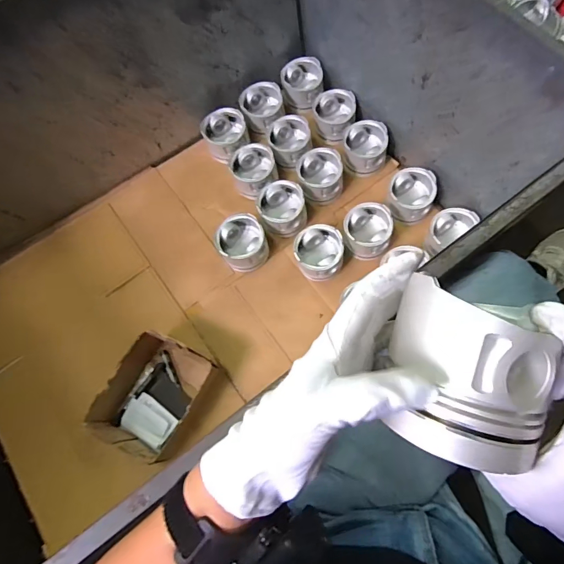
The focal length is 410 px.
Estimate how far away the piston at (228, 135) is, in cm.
99.7
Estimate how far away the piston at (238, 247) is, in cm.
89.8
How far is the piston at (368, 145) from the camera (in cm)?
96.8
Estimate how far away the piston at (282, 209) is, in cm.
92.7
